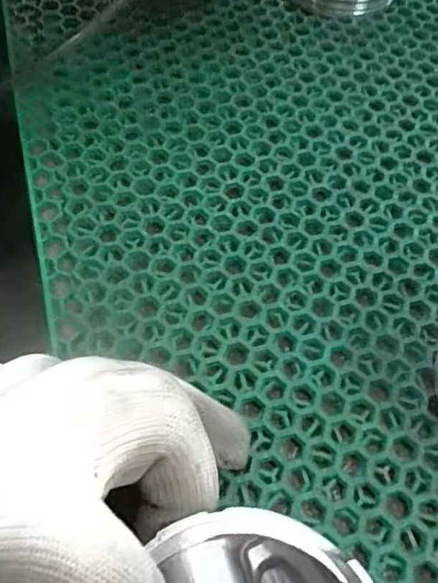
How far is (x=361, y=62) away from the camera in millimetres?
320

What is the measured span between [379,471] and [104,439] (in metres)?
0.111

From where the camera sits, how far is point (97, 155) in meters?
0.279

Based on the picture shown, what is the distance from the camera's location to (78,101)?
29.7 cm

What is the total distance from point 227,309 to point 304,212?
6.3cm

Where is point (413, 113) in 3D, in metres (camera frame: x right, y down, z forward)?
(0.107, -0.098, 0.300)

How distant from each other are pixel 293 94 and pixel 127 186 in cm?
10.9

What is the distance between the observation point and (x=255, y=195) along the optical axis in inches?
10.65

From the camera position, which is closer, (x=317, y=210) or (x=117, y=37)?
(x=317, y=210)

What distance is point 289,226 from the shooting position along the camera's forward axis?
0.859 ft

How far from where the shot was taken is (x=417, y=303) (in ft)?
0.798

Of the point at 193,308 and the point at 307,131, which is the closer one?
the point at 193,308

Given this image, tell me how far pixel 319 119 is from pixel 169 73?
8.7cm

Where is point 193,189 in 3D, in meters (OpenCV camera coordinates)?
(-0.012, -0.050, 0.271)

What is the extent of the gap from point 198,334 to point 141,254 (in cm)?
4.7

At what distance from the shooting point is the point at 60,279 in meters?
0.248

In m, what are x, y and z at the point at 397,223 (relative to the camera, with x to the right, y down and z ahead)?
(0.086, -0.033, 0.264)

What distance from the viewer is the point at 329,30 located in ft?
1.091

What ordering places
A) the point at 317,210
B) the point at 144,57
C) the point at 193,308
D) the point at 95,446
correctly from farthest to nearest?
the point at 144,57 → the point at 317,210 → the point at 193,308 → the point at 95,446

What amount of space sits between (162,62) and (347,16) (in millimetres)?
120

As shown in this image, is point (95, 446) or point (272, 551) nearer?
point (95, 446)

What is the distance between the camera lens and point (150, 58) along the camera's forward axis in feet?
1.022

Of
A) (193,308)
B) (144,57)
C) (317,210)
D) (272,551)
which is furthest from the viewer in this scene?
(144,57)
